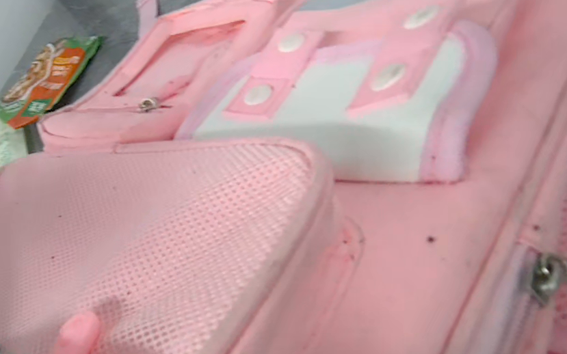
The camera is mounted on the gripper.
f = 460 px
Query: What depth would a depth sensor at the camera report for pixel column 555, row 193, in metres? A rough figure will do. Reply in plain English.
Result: It's roughly 0.14 m from the lens.
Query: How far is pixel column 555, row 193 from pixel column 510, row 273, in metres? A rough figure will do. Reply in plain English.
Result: About 0.03 m apart.
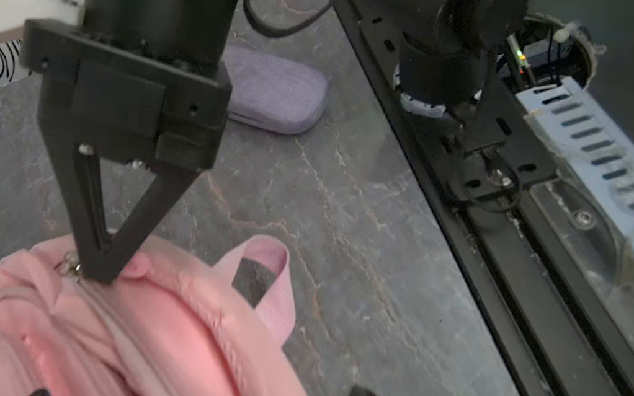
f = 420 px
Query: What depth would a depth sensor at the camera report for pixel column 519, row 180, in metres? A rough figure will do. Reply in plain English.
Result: It's roughly 0.33 m from the lens.
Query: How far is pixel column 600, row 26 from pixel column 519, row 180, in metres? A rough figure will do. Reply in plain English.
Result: About 0.15 m apart.
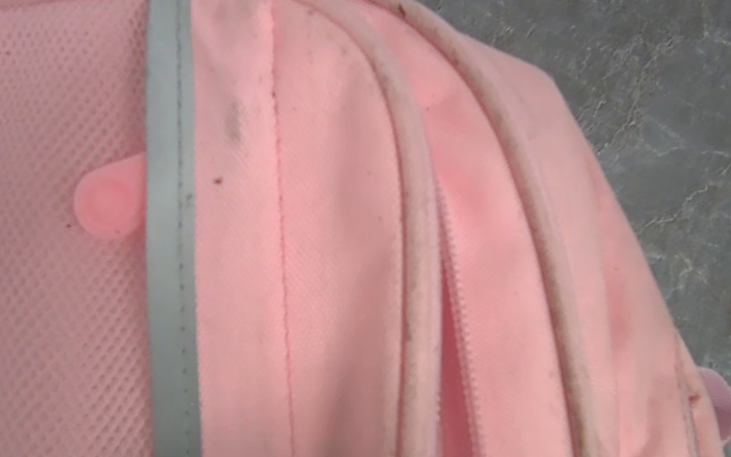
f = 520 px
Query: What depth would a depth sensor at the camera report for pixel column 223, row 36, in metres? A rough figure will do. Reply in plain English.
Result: It's roughly 0.12 m from the lens.
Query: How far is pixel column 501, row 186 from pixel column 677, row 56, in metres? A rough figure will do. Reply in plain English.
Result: About 0.27 m apart.
